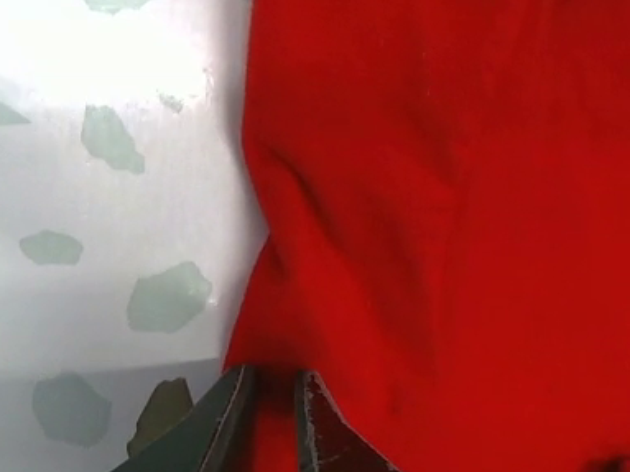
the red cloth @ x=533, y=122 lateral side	right
